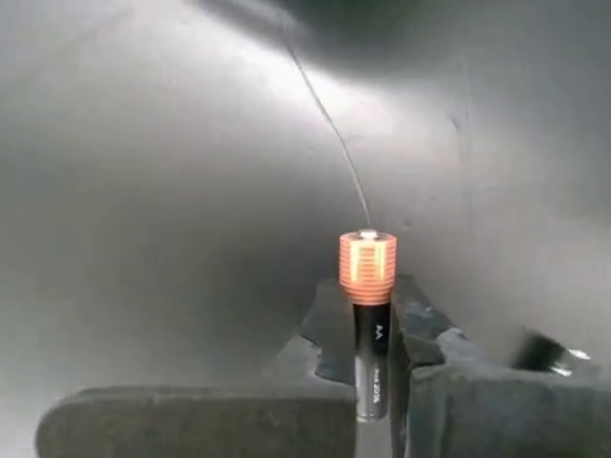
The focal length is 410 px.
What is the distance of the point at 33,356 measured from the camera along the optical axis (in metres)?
0.18

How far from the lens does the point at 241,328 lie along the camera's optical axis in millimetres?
173

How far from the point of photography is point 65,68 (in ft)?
0.54

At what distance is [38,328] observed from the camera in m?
0.17

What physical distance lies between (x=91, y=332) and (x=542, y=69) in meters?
0.21

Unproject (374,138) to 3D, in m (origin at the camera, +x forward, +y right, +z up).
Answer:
(0.164, 0.027, 0.036)

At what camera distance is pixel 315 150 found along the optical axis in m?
0.17

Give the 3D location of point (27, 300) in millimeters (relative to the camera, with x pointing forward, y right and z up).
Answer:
(174, -117, -30)

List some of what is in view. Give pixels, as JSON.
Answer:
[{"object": "dark aa battery", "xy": [368, 317]}]

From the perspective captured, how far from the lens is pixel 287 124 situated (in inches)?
6.47

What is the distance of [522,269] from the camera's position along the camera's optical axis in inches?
6.61

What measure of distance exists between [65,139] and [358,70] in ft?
0.39

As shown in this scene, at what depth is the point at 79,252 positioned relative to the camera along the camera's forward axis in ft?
0.56

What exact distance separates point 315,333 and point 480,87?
131 millimetres

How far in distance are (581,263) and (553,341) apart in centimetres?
3.4
